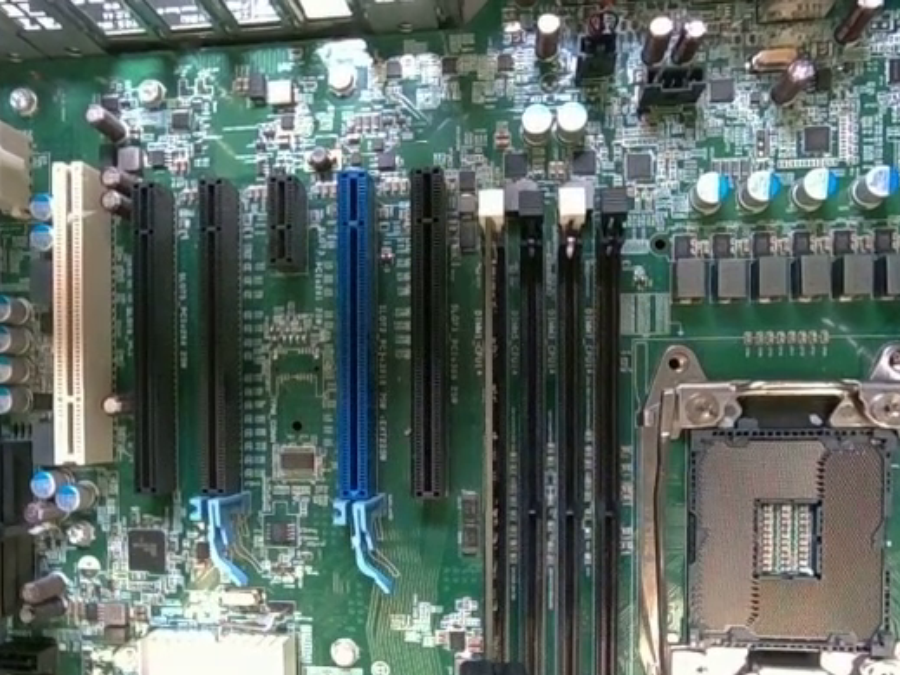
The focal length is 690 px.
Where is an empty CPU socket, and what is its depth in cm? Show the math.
Pixel: (788, 523)
Edge pixels: (786, 644), (793, 431)
Span in the image = sqrt((793 - 786)**2 + (644 - 431)**2) = 213 px
Real span ~ 5.7 cm
Depth = focal length * real span / span in the image = 690 * 5.7 / 213 = 18.5 cm
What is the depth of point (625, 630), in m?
0.188
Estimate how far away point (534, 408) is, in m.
0.189
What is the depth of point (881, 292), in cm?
17.5
